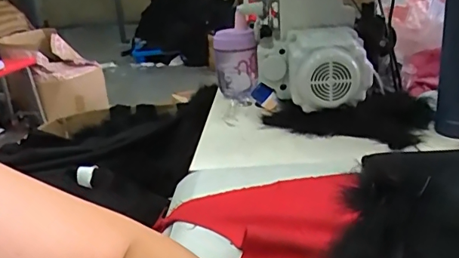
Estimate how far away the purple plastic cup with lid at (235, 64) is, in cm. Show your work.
Edges: (234, 28), (237, 100)
Real size ≈ 13.1 cm
Size in pixels = √((237 - 234)² + (100 - 28)²) = 72 px
Focal length ≈ 480 px
Distance = focal length × real size / size in pixels = 480 × 13.1 / 72 = 87.3 cm
